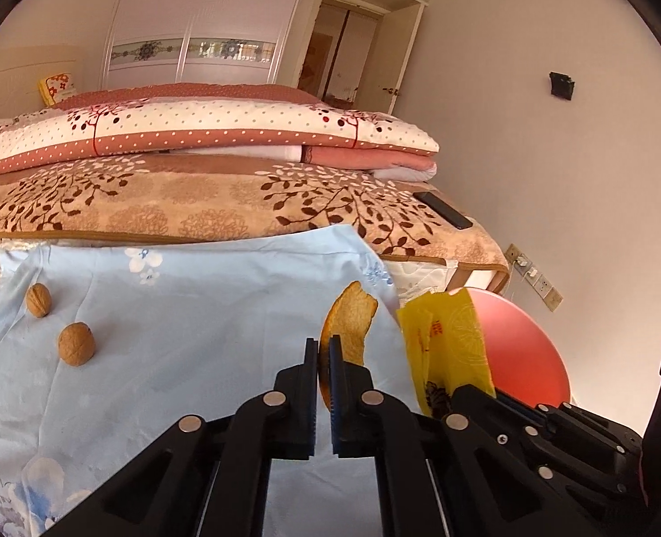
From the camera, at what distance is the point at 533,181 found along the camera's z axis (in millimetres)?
1075

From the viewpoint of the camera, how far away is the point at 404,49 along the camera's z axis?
6.271 ft

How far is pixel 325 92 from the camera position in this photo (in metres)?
2.99

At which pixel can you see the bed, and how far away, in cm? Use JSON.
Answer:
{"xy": [214, 204], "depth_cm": 38.8}

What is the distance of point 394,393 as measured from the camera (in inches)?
8.56

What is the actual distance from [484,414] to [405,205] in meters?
0.51

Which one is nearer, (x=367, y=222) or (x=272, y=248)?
(x=272, y=248)

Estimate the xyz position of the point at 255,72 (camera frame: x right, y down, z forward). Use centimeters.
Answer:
(-65.1, -175.1, 190.1)

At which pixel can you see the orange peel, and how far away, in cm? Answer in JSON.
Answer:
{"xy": [350, 326], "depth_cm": 12.9}

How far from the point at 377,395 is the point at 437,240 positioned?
47.1 centimetres

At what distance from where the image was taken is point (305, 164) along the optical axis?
1.971 ft

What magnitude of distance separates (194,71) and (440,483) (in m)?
2.76

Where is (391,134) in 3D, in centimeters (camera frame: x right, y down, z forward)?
(14.7, -31.8, 58.5)

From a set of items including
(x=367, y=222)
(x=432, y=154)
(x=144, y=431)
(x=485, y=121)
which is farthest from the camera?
(x=485, y=121)

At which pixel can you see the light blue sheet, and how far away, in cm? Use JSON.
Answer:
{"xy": [187, 314], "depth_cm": 23.0}

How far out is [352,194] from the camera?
1.695ft

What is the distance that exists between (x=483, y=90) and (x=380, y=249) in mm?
1678

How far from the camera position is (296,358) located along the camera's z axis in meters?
0.23

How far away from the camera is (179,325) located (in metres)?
0.22

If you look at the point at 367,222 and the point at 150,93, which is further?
the point at 150,93
